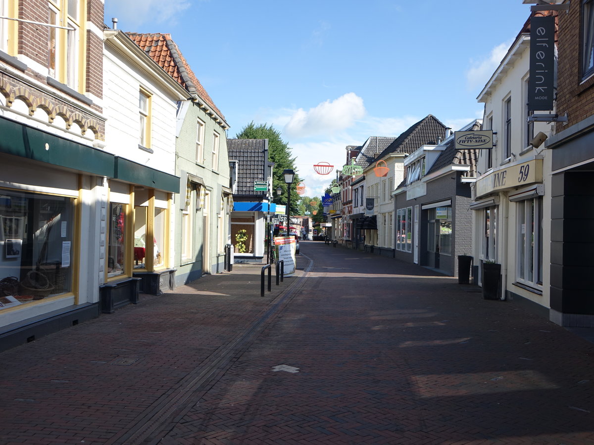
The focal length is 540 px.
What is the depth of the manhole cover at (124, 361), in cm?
707.0
